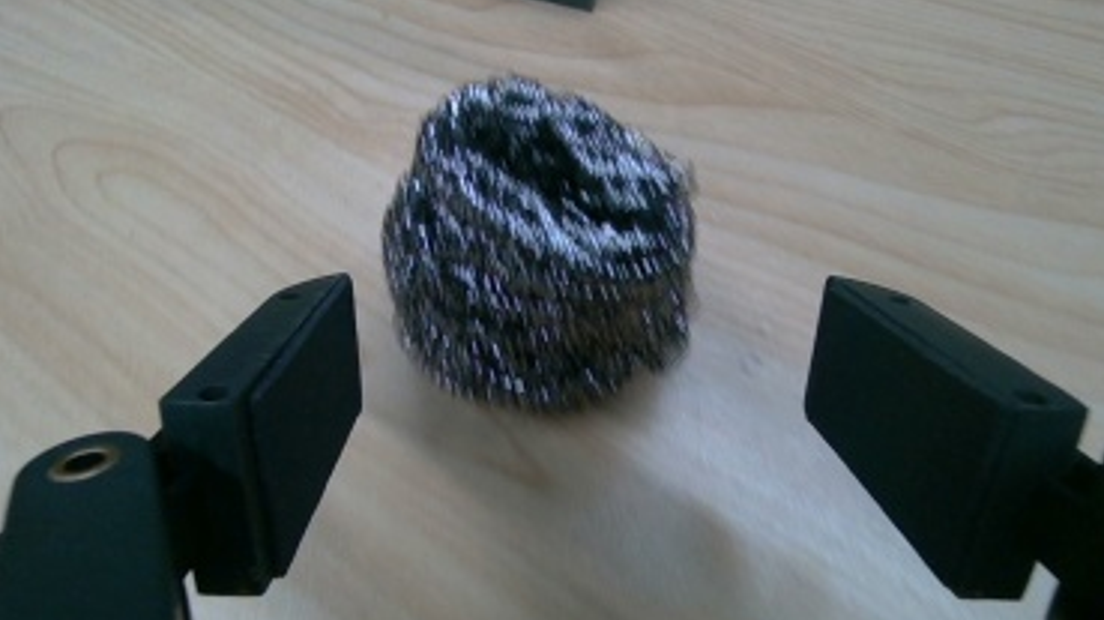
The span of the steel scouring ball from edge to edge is 56 mm.
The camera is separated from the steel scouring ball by 105 mm.
